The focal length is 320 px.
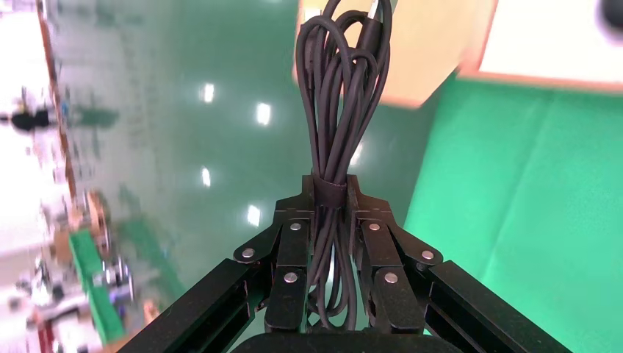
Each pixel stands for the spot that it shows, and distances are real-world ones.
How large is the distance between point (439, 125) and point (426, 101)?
32mm

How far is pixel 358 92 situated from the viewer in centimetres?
13.3

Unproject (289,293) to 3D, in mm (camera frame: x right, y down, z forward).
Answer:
(-6, 32, 89)

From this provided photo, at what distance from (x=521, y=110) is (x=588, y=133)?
0.056m

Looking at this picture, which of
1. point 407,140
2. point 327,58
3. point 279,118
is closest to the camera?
point 327,58

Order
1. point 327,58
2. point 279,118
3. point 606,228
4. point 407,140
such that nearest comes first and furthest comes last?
point 327,58
point 606,228
point 407,140
point 279,118

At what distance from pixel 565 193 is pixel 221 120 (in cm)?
63.1

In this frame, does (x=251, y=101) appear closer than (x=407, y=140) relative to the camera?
No

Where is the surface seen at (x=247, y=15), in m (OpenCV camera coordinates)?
(-0.115, -0.293, 0.566)

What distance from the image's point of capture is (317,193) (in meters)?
0.153

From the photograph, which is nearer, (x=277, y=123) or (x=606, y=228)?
(x=606, y=228)

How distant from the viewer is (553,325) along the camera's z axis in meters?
0.324

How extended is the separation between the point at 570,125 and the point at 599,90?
0.033 m

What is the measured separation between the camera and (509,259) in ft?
1.120

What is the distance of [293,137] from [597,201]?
39.9 centimetres

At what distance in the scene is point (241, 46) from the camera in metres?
0.602

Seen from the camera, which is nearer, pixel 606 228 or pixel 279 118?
pixel 606 228

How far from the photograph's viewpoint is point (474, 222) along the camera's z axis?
0.360 metres

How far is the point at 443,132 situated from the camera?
0.363 meters

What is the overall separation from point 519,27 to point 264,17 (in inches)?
15.33

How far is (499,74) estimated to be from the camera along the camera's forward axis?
1.021 ft

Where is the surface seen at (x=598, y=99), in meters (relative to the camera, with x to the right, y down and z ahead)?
(0.241, -0.068, 0.267)

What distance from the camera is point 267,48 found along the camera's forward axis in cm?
54.6
